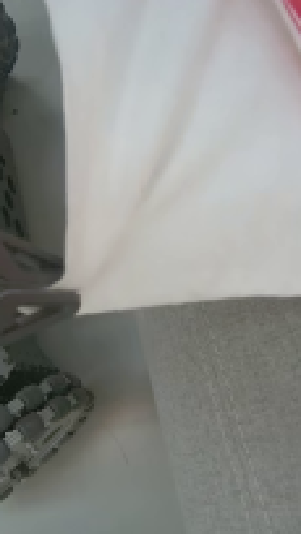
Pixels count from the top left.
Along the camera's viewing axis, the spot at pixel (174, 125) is 7 inches out.
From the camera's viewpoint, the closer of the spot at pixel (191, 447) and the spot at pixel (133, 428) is the spot at pixel (191, 447).
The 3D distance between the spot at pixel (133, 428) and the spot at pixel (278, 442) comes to 12 inches.
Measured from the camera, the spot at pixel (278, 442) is 6 inches away.
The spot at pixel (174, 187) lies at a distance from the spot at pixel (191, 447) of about 4 inches.
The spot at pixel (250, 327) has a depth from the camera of 6 inches.
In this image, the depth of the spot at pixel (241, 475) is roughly 6 inches.
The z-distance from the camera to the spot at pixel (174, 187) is 7 inches.
